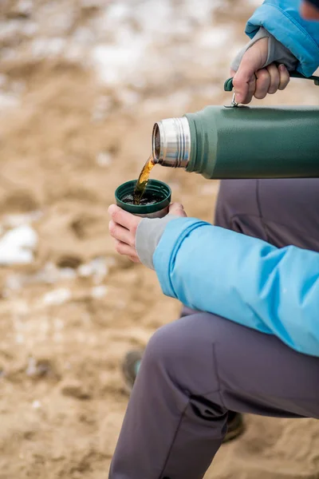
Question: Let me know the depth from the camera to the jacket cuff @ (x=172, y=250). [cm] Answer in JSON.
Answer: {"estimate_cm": 129.6}

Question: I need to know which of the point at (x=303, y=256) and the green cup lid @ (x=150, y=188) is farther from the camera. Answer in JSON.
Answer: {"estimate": "green cup lid @ (x=150, y=188)"}

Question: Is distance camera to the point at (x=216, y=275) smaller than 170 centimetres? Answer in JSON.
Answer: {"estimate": true}

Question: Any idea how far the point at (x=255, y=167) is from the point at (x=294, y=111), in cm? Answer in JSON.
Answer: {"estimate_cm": 11.6}

